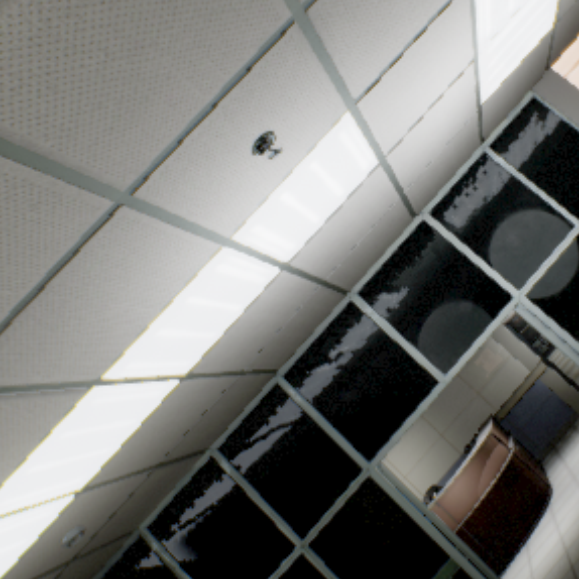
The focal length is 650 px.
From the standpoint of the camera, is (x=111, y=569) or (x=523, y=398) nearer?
(x=111, y=569)

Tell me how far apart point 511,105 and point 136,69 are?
15.5ft

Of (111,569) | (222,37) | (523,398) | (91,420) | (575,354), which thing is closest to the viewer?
(222,37)

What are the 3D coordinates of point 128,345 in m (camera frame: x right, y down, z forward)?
(-0.80, 0.27, 3.68)

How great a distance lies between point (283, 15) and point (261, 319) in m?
2.84

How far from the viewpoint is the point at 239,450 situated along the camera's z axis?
6.66m

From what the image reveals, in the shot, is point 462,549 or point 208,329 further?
point 462,549

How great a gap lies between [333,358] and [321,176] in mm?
2924

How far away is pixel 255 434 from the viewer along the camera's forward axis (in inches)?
261

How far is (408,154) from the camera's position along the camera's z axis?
4.72 metres

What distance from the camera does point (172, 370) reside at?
14.5 feet

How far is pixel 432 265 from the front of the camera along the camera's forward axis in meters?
6.24

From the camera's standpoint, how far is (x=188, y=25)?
218 centimetres

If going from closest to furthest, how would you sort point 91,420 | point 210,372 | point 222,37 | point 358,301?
point 222,37 < point 91,420 < point 210,372 < point 358,301

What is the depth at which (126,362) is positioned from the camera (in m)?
3.82

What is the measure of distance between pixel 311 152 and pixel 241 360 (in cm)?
228

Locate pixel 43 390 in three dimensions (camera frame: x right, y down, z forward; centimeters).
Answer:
(-111, 45, 340)

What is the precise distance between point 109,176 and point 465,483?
289 inches

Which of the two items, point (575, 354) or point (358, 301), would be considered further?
point (358, 301)

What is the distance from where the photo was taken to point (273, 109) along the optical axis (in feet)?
9.63

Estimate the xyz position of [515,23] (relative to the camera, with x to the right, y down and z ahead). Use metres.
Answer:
(1.65, -1.96, 4.35)

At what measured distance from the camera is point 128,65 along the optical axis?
2140 mm

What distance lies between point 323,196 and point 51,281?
1.86 meters
